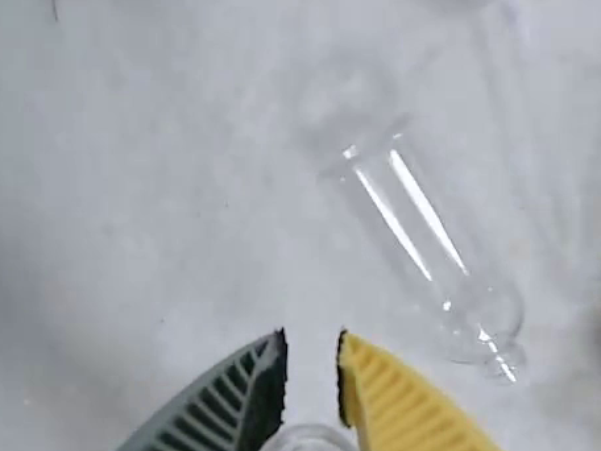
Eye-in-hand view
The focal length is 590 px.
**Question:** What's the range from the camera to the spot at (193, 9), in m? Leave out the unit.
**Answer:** 0.214

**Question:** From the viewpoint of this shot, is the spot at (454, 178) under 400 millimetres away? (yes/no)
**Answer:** Yes.

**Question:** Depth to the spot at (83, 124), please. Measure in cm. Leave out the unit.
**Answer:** 22.6

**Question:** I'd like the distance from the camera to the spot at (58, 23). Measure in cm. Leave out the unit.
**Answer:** 21.6

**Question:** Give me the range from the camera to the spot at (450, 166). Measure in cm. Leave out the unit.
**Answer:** 22.9

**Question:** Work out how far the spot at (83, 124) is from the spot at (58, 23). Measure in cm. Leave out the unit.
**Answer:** 3.4

